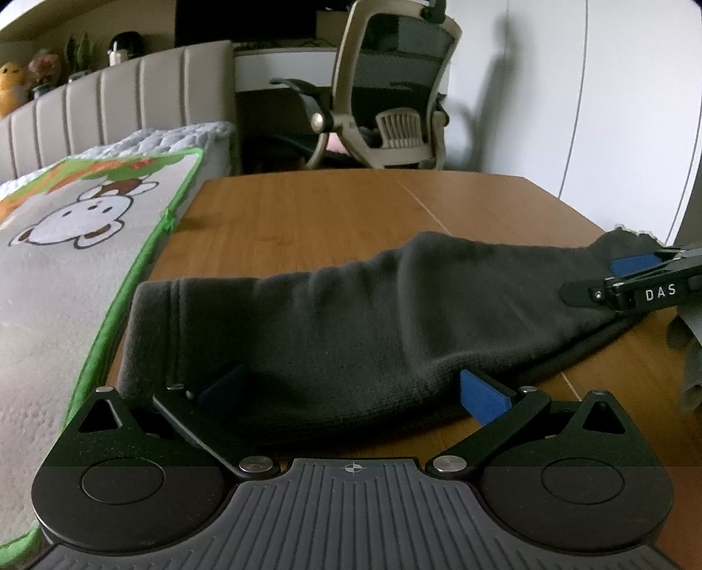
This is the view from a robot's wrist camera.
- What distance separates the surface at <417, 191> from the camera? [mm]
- about 395 mm
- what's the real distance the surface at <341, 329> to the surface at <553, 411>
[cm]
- about 11.8 cm
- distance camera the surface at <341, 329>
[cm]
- about 17.7 cm
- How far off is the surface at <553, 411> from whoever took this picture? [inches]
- about 3.2 in
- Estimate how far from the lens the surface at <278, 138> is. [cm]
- about 100.5 cm
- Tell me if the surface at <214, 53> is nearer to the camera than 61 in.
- yes
